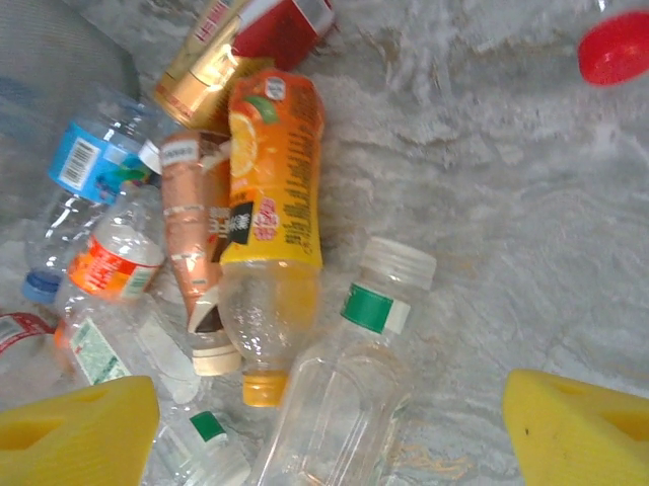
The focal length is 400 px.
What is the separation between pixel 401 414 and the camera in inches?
9.05

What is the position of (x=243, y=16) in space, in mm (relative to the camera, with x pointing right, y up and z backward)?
(-54, 150, -260)

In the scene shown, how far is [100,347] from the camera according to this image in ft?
0.86

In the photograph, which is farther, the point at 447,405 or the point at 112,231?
the point at 112,231

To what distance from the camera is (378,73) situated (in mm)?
280

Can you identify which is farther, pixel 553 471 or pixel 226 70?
pixel 226 70

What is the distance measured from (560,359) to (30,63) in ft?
1.37

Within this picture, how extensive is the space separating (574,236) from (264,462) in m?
0.23

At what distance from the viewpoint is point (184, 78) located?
0.27 metres

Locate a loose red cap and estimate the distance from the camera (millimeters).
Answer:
(614, 46), 180 millimeters

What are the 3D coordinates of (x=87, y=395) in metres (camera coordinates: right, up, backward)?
(-0.049, -0.031, -0.080)

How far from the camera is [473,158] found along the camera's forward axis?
0.788ft

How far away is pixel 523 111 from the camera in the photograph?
23.2cm

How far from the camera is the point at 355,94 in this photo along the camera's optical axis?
0.935 ft

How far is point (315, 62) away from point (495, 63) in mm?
132

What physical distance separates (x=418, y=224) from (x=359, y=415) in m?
0.12

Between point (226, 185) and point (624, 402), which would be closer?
point (624, 402)

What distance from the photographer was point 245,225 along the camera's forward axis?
22.9cm

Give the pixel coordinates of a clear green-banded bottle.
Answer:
(355,395)
